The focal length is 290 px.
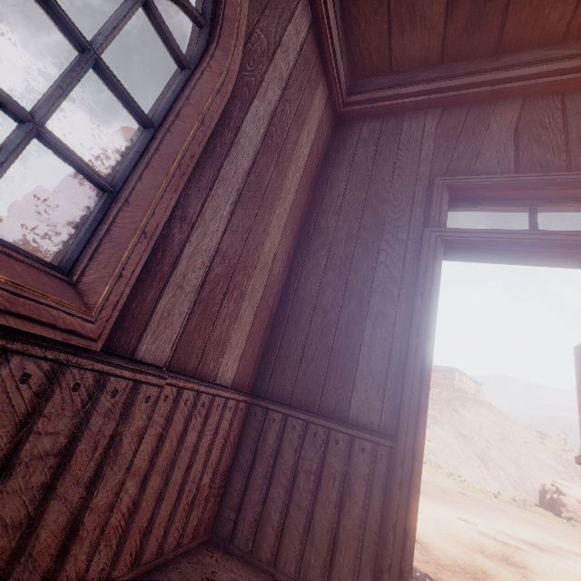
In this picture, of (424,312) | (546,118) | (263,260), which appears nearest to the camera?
(424,312)

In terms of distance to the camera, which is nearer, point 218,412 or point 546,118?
point 218,412

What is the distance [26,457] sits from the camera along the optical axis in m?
0.86

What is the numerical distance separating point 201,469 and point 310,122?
108 inches

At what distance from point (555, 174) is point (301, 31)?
6.98 ft

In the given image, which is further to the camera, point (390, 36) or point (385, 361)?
point (390, 36)

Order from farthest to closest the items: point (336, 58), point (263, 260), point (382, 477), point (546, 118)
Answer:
point (336, 58), point (546, 118), point (263, 260), point (382, 477)

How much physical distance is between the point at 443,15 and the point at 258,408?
3.67 metres

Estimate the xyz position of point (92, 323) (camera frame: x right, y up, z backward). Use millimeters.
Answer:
(-650, -109, -952)

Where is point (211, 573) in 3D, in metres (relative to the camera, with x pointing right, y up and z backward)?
(-0.40, -1.43, -1.47)

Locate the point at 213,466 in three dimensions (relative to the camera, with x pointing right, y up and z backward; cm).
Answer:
(-46, -105, -174)

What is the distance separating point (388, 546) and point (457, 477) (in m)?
27.0

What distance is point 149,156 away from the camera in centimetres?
112

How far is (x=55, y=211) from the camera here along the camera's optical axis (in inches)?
1805

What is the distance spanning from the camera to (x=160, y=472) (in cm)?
135

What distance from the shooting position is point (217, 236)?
62.9 inches

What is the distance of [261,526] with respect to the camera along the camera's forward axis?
5.61 ft

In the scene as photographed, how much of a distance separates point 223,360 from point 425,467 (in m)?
25.2

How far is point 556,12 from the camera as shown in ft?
7.80

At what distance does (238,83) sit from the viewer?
5.30 ft

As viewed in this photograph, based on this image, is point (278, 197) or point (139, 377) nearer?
point (139, 377)

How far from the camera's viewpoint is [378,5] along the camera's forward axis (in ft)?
8.67

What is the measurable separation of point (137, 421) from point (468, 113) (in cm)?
337
